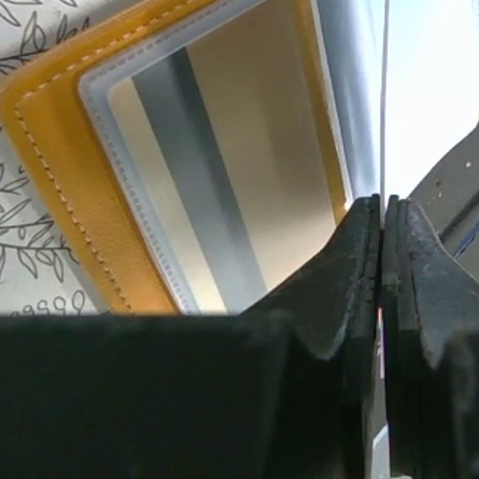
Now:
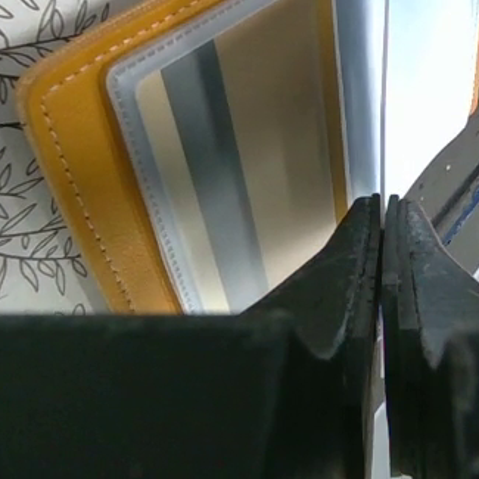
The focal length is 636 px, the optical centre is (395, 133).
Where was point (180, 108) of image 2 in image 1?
[155, 112]
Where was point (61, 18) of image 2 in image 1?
[42, 32]
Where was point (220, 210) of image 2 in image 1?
[204, 206]
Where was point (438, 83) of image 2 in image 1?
[441, 82]
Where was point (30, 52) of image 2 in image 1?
[14, 63]
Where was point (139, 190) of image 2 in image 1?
[120, 188]
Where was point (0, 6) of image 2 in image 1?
out of view
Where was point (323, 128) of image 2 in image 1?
[313, 128]
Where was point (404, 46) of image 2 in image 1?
[398, 47]
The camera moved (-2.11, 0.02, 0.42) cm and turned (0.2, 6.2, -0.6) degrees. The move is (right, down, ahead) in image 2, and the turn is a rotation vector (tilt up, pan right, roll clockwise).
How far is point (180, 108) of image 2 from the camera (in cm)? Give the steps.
Same point in image 1: (155, 112)
Lens distortion: small
With the camera's turn undone = (155, 112) rotated by (-0.2, -6.2, 0.6) degrees = (73, 110)
Parallax in x = 73 - 180 = -107 px
Pixels from centre = 73 - 395 = -322 px
Depth = (focal length × move right - pixels from centre × move ahead) / parallax = (636 × (-2.11) - (-322) × 0.42) / (-107) = (-1341.96 - (-135.24)) / (-107) = -1206.72 / (-107) = 11.3 cm
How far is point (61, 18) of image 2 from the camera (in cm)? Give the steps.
Same point in image 1: (42, 32)
Lens distortion: small
With the camera's turn undone = (42, 32) rotated by (-0.2, -6.2, 0.6) degrees = (-53, 23)
Parallax in x = -53 - 61 = -114 px
Pixels from centre = -53 - 395 = -448 px
Depth = (focal length × move right - pixels from centre × move ahead) / parallax = (636 × (-2.11) - (-448) × 0.42) / (-114) = (-1341.96 - (-188.16)) / (-114) = -1153.8 / (-114) = 10.1 cm
